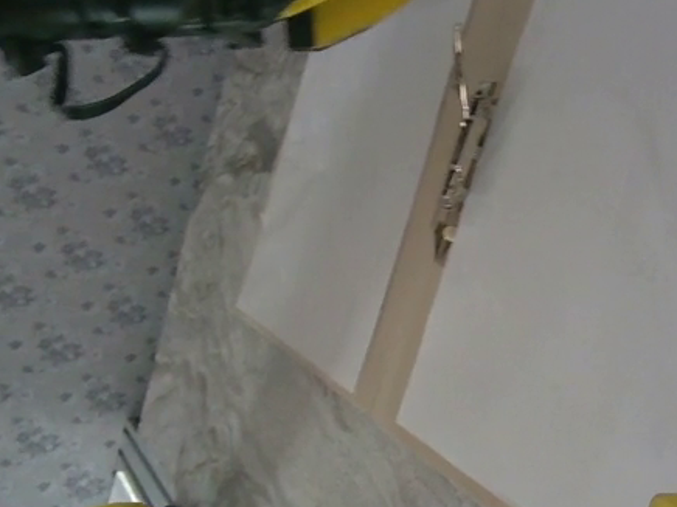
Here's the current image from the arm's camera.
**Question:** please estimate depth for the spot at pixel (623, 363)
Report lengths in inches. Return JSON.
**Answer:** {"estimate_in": 9.5}

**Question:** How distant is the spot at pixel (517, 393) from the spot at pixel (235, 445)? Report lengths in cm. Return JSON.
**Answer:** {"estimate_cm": 31.7}

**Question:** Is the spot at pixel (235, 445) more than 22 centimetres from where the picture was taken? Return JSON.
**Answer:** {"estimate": true}

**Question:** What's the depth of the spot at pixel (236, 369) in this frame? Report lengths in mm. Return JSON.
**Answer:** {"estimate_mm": 557}

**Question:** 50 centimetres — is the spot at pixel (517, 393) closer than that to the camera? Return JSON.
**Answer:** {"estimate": true}

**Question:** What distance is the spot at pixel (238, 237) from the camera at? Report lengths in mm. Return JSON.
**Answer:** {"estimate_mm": 616}

